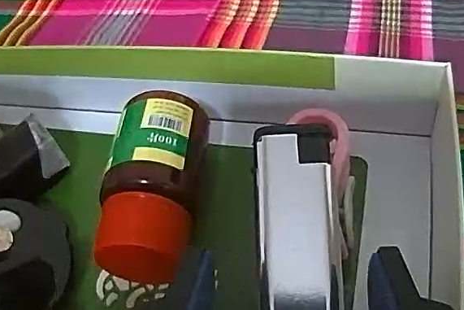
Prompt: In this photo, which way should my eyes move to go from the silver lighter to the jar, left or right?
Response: left

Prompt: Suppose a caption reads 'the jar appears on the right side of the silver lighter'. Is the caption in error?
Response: yes

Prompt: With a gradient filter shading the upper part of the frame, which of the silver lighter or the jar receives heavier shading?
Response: the jar

